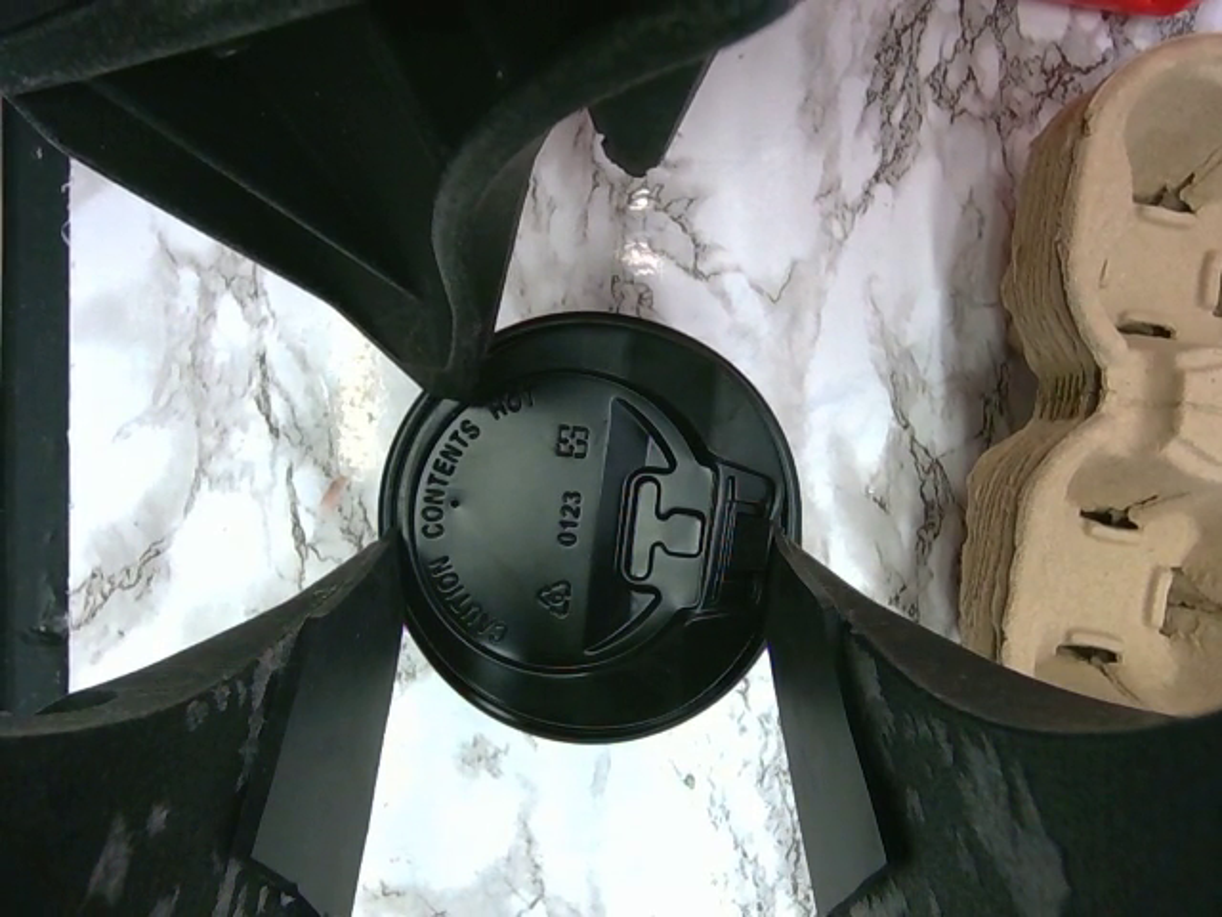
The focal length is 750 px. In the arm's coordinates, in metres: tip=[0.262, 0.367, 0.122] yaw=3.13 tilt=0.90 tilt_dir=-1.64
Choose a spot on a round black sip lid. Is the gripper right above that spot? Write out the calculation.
Round black sip lid: pixel (587, 514)
Spot straight below the gripper: (585, 561)
Offset right in the image ≈ 0.001 m
Offset up in the image ≈ 0.010 m
Image right, in the arm's axes = (cos(yaw), sin(yaw)) = (cos(3.13), sin(3.13)) = (-1.000, 0.012)
Image up, in the arm's axes = (-sin(yaw), cos(yaw)) = (-0.012, -1.000)
Move = offset right × image right + offset up × image up = 0.001 × (-1.000, 0.012) + 0.010 × (-0.012, -1.000) = (-0.001, -0.010) m
Goal = tip + move = (0.262, 0.367) + (-0.001, -0.010) = (0.261, 0.357) m
Length of the move = √((-0.001)² + (-0.010)²) = 0.010 m
Lined up (within 0.02 m)? 0.010 < 0.02, so yes
